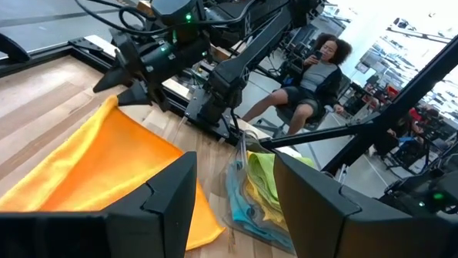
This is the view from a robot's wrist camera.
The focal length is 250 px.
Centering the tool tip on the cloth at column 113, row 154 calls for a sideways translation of 7.1 inches left.
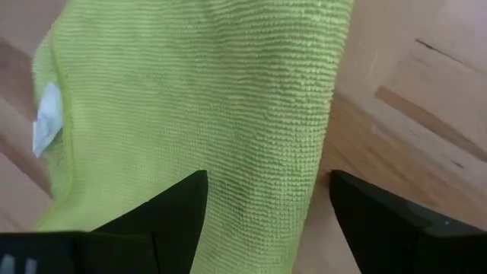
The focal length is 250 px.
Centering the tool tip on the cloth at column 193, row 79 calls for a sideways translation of 1.4 inches left.
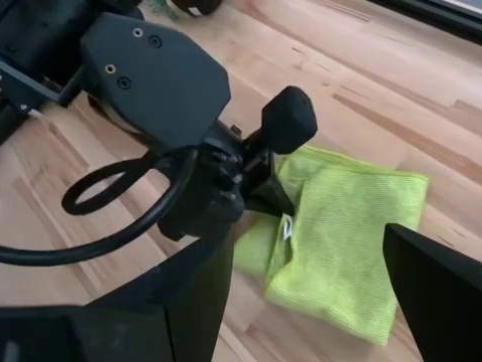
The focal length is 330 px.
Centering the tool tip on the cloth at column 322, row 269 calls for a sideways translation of 1.1 inches right.
